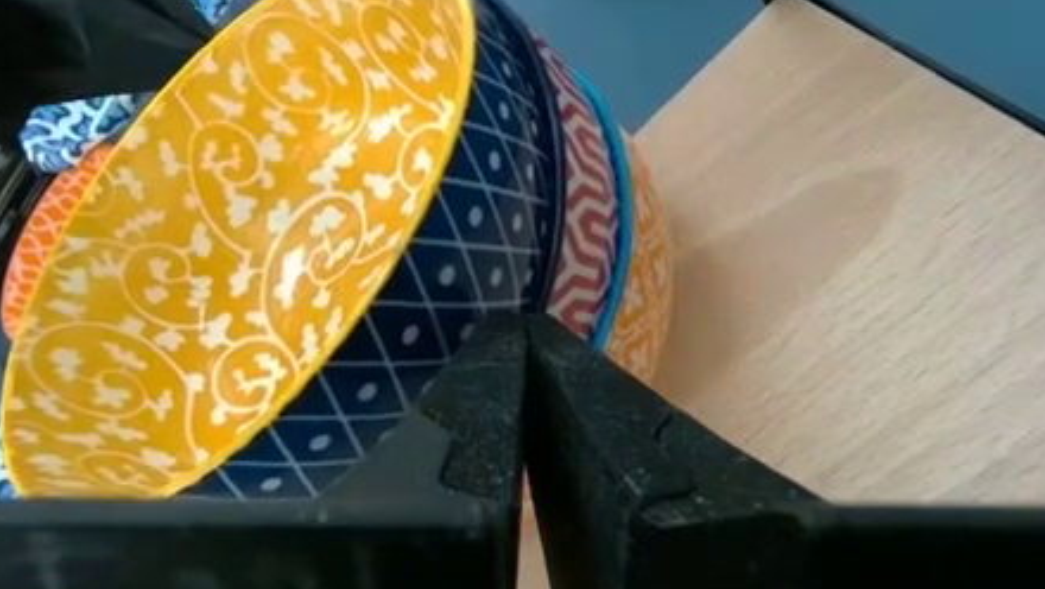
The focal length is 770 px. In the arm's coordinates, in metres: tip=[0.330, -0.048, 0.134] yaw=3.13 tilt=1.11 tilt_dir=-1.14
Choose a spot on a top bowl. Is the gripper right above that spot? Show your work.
Top bowl: pixel (442, 317)
Going straight down, the gripper lands at: (830, 507)
Gap right in the picture ~ -0.006 m
Gap up in the picture ~ 0.002 m
Picture right, in the arm's axes = (cos(yaw), sin(yaw)) = (cos(3.13), sin(3.13)) = (-1.000, 0.012)
Picture up, in the arm's axes = (-sin(yaw), cos(yaw)) = (-0.012, -1.000)
Move = gap right * picture right + gap up * picture up = -0.006 * (-1.000, 0.012) + 0.002 * (-0.012, -1.000) = (0.006, -0.002) m
Goal = tip + move = (0.330, -0.048) + (0.006, -0.002) = (0.336, -0.050) m
Distance to move = sqrt(0.006**2 + (-0.002)**2) = 0.006 m
Lined up (within 0.02 m)? 0.006 < 0.02, so yes
